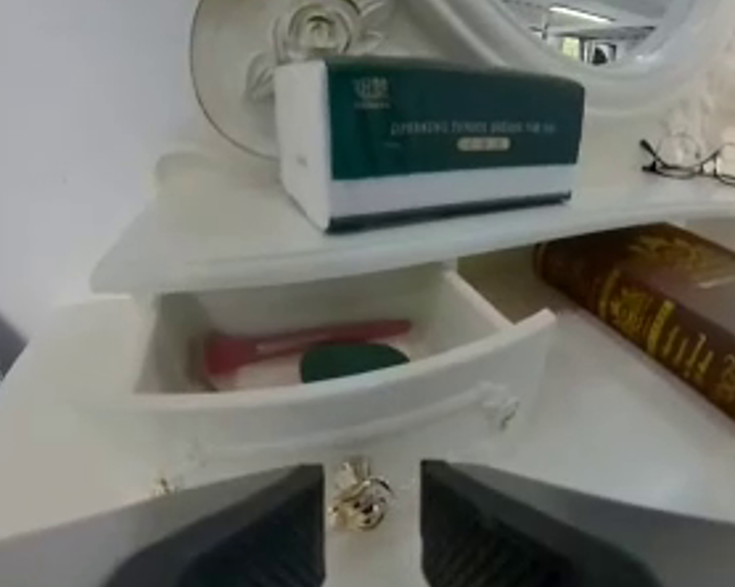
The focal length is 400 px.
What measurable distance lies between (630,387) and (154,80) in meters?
0.391

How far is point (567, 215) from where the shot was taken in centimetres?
22.3

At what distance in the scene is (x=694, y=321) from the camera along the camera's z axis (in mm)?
208

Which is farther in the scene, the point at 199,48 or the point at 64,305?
the point at 64,305

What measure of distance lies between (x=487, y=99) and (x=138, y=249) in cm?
18.5

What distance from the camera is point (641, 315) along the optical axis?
9.68 inches

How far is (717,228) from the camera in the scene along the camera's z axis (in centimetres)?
31.9

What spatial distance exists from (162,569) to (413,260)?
6.07 inches

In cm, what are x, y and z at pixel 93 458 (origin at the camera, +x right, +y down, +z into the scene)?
(-14.5, 8.9, 18.2)

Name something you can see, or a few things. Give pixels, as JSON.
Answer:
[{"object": "gold knob", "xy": [363, 506]}]

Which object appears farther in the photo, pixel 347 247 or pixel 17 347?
pixel 17 347

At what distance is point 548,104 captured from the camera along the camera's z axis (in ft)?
0.645

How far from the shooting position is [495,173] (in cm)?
20.2

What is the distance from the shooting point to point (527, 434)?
0.201 meters

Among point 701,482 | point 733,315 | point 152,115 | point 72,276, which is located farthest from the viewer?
point 72,276

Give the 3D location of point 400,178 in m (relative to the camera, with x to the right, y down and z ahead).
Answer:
(0.015, -0.053, 0.180)

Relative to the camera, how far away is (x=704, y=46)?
12.32 inches

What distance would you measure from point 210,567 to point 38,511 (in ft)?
0.565
